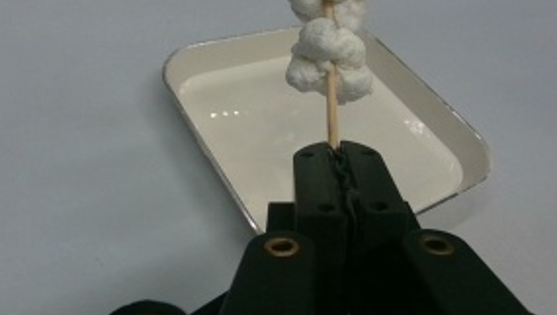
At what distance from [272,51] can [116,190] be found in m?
0.138

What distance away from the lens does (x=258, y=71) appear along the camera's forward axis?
273 mm

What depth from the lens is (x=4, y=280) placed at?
164mm

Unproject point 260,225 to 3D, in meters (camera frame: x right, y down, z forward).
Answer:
(-0.008, 0.032, 0.198)

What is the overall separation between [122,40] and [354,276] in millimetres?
244

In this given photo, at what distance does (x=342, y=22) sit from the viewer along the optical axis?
10.8 centimetres

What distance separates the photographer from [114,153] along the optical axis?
0.213 metres

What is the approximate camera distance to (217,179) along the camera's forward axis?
21.4cm

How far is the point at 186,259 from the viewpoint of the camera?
183mm

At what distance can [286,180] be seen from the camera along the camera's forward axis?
219 mm

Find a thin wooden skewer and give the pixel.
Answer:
[331,110]

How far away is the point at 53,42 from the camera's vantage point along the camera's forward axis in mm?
260

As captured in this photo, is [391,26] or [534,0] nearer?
[391,26]

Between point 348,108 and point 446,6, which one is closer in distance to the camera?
point 348,108

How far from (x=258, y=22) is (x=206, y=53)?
74mm

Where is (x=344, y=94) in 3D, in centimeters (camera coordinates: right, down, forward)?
(1.7, -1.6, 10.6)

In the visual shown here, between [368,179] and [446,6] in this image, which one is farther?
[446,6]

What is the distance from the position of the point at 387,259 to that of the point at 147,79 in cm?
21.0
